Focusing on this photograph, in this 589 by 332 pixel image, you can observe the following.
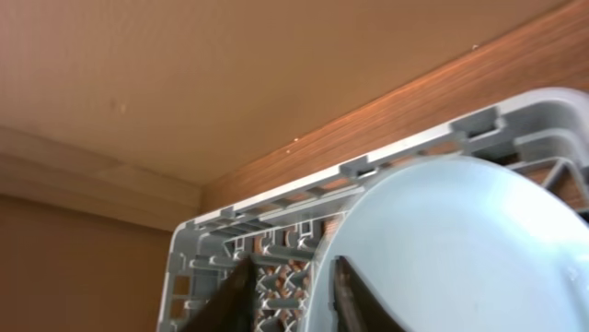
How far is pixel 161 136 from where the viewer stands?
48.1cm

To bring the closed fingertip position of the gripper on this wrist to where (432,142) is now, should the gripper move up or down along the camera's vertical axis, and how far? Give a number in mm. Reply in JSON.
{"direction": "up", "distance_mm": 52}

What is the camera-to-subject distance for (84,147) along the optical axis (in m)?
0.507

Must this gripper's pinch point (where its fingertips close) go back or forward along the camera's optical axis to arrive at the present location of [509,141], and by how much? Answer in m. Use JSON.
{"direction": "forward", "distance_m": 0.123}

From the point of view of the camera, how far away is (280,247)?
365mm

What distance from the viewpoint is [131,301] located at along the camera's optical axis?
0.516 meters

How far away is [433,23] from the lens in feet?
0.953

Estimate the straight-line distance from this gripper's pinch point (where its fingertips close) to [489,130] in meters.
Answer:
0.187

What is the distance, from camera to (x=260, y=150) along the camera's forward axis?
0.520 m

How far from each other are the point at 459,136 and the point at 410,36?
0.145 metres

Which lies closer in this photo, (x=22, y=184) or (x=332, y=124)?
(x=332, y=124)

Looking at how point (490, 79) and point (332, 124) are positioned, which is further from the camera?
point (332, 124)

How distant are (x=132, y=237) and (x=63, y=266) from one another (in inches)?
4.36

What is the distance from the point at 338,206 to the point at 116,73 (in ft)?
0.995

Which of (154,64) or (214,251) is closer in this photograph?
(154,64)

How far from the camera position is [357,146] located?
1.292ft

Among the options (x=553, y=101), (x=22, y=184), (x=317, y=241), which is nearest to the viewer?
(x=553, y=101)

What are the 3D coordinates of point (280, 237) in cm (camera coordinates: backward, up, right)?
(-43.7, -10.3, -2.1)

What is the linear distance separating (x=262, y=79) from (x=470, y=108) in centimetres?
23.2

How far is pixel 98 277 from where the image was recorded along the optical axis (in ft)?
1.647

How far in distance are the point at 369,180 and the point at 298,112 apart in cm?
17.9

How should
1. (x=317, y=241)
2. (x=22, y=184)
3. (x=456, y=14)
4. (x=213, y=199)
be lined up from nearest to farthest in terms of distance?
(x=456, y=14) < (x=317, y=241) < (x=22, y=184) < (x=213, y=199)

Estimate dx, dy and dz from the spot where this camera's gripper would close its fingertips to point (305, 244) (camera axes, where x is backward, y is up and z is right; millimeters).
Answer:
(-267, -61, 14)

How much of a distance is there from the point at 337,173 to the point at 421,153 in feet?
0.245

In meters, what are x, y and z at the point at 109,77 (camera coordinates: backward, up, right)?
(-0.357, 0.108, -0.224)

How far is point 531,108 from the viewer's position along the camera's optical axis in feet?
0.592

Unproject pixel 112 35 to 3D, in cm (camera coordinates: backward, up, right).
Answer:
(-30.3, 13.4, -18.6)
